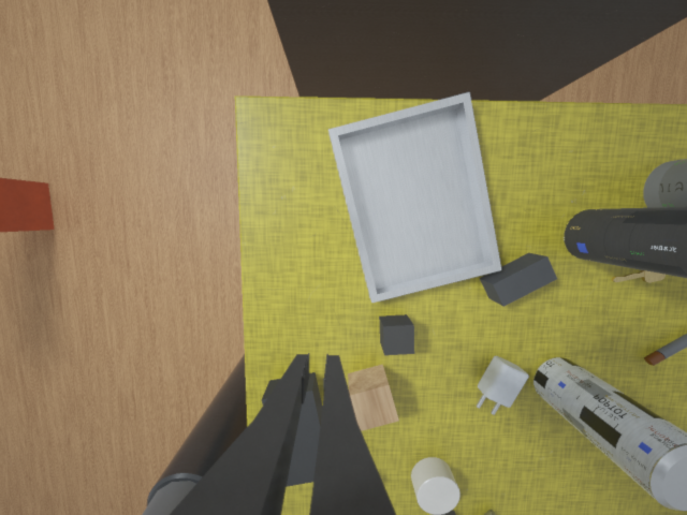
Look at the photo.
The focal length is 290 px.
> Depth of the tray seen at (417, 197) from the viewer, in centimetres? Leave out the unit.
30.2
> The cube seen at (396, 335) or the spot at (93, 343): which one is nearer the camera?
cube seen at (396, 335)
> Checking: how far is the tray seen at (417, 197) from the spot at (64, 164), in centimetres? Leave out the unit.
144.2
